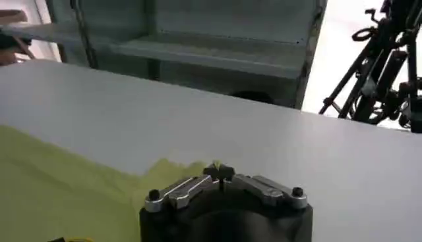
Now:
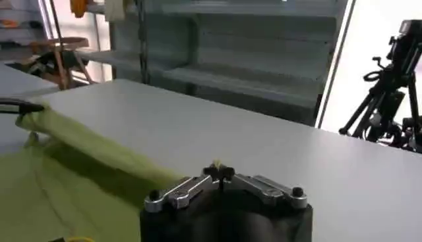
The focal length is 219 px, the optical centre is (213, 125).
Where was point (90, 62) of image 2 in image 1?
[33, 41]
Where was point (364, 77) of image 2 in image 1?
[353, 37]
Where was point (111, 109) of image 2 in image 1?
out of view
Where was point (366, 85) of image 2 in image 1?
[355, 46]
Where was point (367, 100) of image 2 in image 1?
[357, 65]
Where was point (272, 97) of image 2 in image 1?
[248, 69]
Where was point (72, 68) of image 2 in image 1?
[9, 49]
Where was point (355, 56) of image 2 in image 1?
[341, 12]
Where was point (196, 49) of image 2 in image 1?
[154, 16]
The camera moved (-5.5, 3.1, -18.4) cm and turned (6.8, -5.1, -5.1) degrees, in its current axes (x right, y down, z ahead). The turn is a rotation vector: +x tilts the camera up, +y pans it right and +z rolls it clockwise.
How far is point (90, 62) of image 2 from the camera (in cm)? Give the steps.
Same point in image 1: (33, 41)
Lens distortion: small
Corrected for the turn = (33, 41) rotated by (-6.8, 5.1, 5.1) degrees = (76, 61)
Disparity in x = 76 - 90 = -14 px
Pixels from centre = 76 - 213 = -137 px
Depth = (focal length * move right - pixels from centre * move ahead) / disparity = (219 * (-5.5) - (-137) * (-18.4)) / (-14) = (-1204.5 - 2520.8) / (-14) = -3725.3 / (-14) = 266.1 cm
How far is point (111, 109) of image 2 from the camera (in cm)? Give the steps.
Same point in image 1: out of view, so can't triangulate
Depth by eye ≈ 60.1 cm
